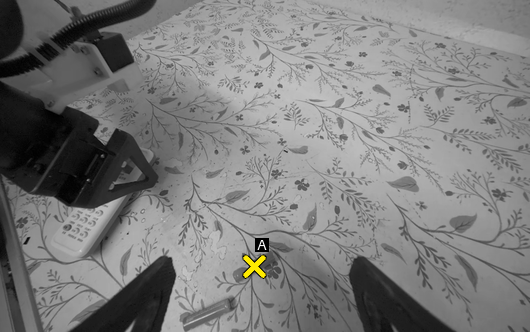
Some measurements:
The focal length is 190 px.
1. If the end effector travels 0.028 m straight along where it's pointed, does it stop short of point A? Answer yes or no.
yes
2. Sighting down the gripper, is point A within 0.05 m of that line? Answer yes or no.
no
